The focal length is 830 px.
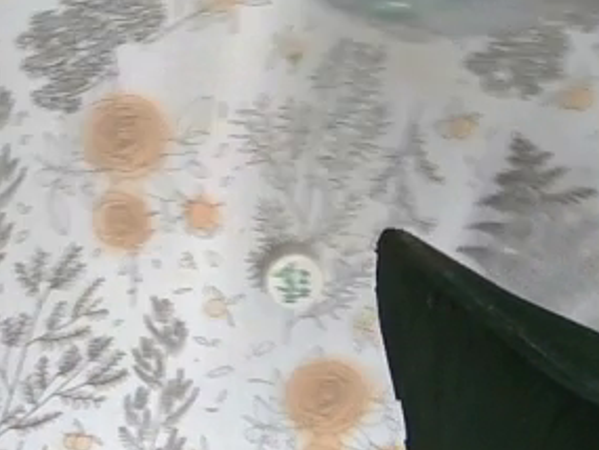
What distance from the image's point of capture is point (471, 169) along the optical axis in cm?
42.5

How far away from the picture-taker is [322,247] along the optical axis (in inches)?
16.53

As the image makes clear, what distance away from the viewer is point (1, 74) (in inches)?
14.24

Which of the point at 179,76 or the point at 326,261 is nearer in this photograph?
the point at 179,76

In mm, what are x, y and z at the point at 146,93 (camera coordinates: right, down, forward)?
(-72, -61, 379)

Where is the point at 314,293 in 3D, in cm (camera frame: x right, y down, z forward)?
(0.6, 3.3, 41.4)

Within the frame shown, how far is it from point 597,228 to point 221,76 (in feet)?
0.682

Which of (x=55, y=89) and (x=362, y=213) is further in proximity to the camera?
(x=362, y=213)

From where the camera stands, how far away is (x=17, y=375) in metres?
0.406

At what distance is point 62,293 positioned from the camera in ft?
1.307

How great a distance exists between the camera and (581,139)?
1.420 ft

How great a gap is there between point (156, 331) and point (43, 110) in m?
0.124

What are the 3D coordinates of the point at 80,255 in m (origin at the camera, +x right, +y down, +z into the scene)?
(-0.106, 0.015, 0.395)

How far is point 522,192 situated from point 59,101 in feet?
0.763

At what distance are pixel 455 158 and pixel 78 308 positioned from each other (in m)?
0.199

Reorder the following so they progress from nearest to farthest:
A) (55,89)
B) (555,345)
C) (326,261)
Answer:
1. (555,345)
2. (55,89)
3. (326,261)

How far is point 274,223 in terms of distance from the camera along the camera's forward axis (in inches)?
16.18

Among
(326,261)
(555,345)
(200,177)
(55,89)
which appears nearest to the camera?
(555,345)

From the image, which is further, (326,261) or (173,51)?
(326,261)

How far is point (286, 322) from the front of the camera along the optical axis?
1.403 ft

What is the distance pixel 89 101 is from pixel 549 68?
223 mm

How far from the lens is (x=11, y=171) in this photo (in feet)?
1.233

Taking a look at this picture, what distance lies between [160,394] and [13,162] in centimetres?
14.0
